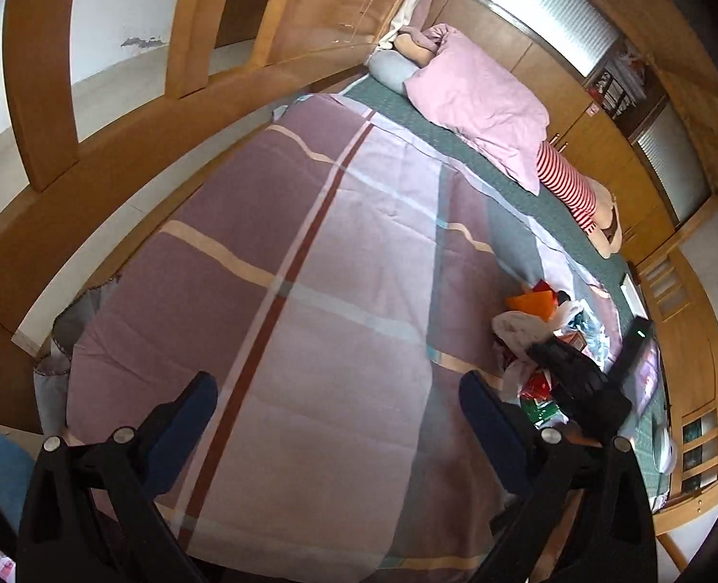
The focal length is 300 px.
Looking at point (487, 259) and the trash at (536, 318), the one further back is point (487, 259).
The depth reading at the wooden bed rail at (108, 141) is 12 cm.
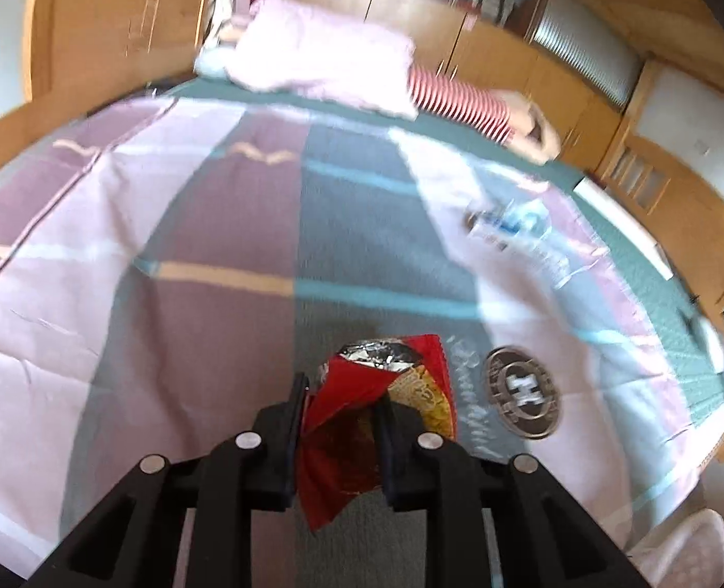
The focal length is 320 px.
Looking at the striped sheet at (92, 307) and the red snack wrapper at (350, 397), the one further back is the striped sheet.
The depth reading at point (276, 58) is 57 cm.
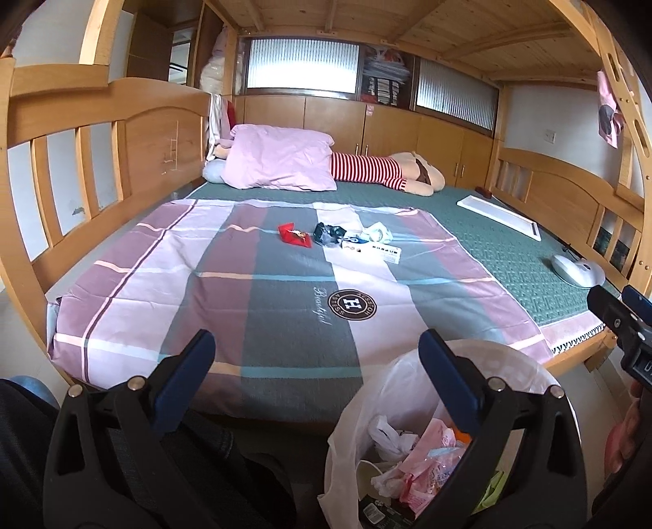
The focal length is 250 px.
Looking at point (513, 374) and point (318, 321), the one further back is point (318, 321).
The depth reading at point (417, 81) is 125 cm.
